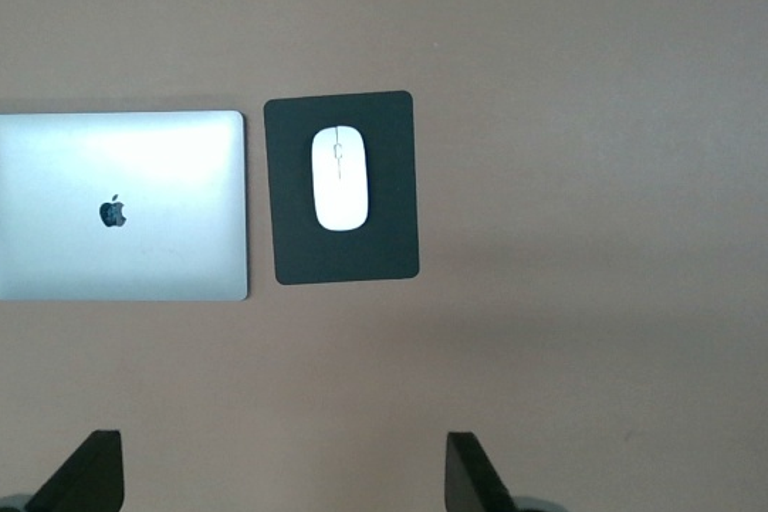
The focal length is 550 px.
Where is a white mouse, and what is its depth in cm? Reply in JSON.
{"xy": [337, 148], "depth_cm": 59.7}
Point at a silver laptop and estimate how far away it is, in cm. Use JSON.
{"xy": [119, 204], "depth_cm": 62.0}
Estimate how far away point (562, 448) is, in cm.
65.3
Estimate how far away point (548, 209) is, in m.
0.615
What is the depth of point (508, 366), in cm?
64.1
